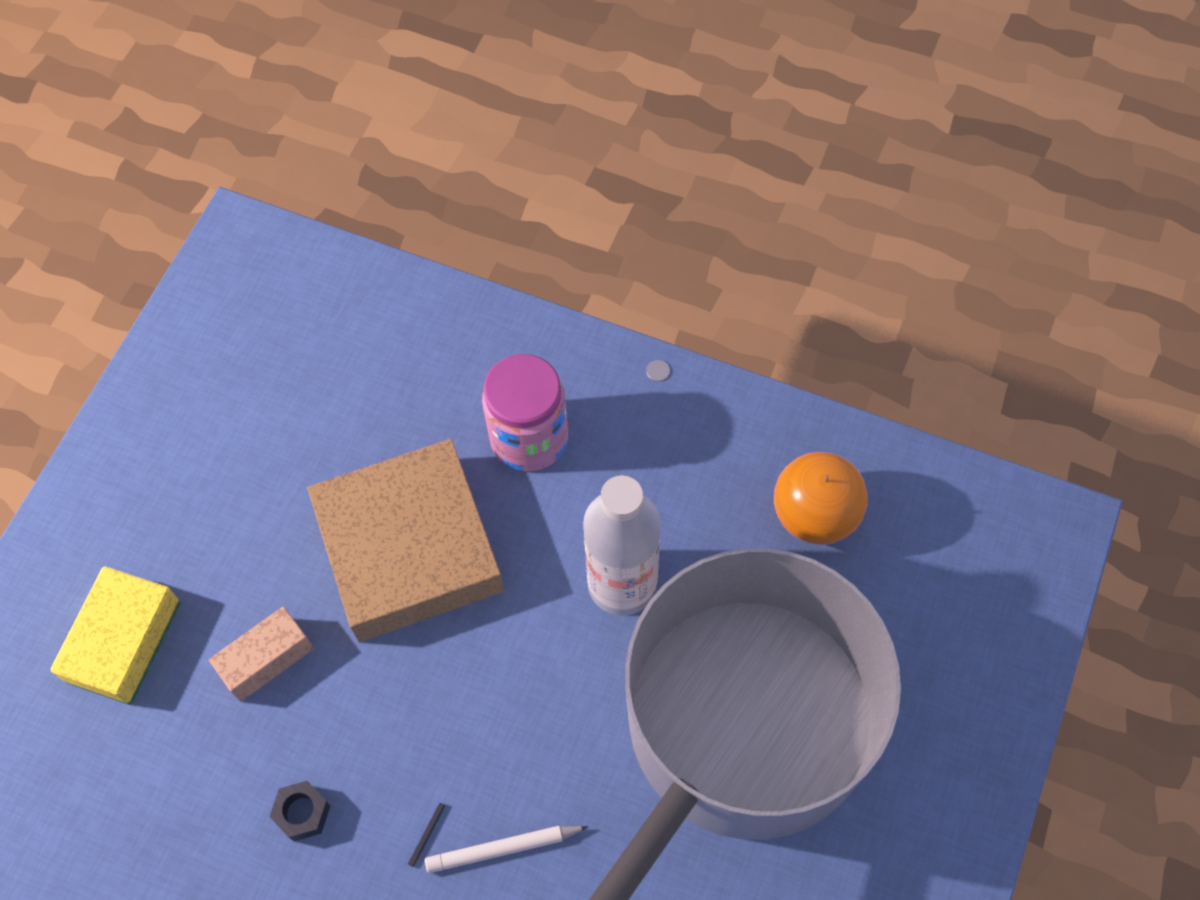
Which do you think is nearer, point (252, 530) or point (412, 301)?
point (252, 530)

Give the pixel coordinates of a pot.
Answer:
[753,701]

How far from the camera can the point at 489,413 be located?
117.6 centimetres

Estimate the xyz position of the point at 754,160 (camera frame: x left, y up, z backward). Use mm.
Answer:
(-236, 442, -2192)

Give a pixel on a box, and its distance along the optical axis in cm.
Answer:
[405, 540], 117.2 cm

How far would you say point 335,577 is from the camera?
116.0cm

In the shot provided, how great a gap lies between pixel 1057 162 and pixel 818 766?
1361mm

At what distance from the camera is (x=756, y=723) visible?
114.3 centimetres

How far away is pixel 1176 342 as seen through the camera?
6.717 ft

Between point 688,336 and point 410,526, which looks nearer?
point 410,526

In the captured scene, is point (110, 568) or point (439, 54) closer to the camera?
point (110, 568)

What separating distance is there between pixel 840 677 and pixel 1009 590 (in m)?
0.163

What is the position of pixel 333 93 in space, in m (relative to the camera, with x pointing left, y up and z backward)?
(0.419, 0.561, -2.259)

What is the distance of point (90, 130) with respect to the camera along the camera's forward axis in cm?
223.7

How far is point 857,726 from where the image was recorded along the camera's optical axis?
3.741 ft

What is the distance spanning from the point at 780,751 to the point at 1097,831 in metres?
0.819

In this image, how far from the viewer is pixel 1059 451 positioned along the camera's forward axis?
6.493 feet

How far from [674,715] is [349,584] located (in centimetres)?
28.1

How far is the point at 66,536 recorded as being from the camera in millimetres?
1224
